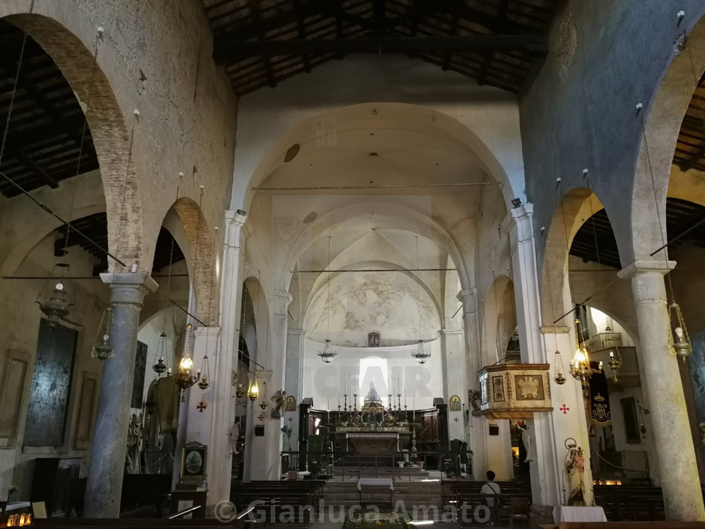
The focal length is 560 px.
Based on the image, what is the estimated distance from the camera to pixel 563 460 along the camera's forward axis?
9.99 meters

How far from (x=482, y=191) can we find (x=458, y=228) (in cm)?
179

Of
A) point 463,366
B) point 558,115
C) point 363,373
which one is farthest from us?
point 363,373

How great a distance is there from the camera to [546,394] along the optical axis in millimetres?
10315

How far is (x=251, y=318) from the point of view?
795 inches

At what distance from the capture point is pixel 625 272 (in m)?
7.31

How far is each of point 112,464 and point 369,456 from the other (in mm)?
16350

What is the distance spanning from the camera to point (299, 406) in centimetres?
2383

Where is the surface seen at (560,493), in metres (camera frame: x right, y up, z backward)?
(3.68, -4.05, -9.85)

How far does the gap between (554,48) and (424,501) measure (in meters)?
11.4

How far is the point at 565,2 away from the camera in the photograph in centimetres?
974

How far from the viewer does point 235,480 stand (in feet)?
55.2

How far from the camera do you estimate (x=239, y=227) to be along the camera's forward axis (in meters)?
12.1

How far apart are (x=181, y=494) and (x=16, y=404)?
4.71m

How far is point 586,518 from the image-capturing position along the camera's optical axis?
834 cm

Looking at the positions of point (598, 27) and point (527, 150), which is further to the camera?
point (527, 150)

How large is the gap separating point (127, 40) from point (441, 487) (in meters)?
13.4

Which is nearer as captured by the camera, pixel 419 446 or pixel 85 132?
pixel 85 132

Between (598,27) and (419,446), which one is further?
(419,446)

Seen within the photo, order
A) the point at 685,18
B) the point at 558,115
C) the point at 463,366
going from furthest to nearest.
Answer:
the point at 463,366, the point at 558,115, the point at 685,18

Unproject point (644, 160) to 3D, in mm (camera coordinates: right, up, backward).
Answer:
(3688, 1314, -7030)

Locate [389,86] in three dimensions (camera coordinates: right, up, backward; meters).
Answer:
(0.89, 4.25, -13.27)

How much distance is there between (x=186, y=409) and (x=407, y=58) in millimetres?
9374
